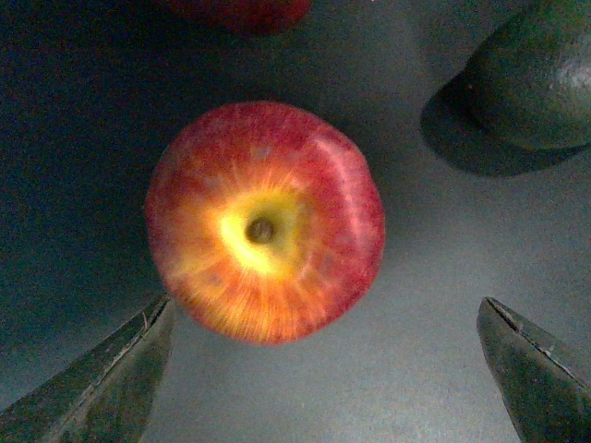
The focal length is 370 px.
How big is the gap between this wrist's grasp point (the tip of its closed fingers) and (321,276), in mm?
9

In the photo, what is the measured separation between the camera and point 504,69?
137 millimetres

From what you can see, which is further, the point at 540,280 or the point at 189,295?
the point at 540,280

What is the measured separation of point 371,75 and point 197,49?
84 mm

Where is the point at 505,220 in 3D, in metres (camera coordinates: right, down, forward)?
(0.099, -0.003, 0.172)

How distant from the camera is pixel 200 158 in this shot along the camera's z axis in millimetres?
102

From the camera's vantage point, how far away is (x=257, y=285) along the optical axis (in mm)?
101

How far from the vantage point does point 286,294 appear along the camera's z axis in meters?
0.102

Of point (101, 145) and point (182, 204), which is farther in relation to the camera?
point (101, 145)

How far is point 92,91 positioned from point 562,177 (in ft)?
0.748

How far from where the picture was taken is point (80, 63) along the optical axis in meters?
0.175

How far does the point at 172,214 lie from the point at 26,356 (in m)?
0.130

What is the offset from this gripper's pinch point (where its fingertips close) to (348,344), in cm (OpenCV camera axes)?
(1.7, 3.3, 7.0)

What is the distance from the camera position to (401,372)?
0.170 m

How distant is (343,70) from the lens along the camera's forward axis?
0.175 m

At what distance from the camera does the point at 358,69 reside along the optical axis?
0.573ft

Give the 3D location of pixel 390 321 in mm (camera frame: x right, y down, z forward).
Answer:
(44, 45, 171)

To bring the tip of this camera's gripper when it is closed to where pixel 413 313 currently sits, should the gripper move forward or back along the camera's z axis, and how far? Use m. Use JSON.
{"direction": "forward", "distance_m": 0.071}

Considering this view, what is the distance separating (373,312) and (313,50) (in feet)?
0.418

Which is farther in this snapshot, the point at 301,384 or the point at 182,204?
the point at 301,384

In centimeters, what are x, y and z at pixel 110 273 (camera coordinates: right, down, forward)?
(-8.7, 2.2, 17.2)

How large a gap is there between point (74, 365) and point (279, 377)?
11.3 centimetres

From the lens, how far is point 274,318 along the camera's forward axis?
103 mm

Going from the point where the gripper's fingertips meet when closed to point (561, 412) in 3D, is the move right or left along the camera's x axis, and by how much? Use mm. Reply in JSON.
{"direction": "right", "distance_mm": 45}

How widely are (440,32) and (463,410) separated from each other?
0.590 ft
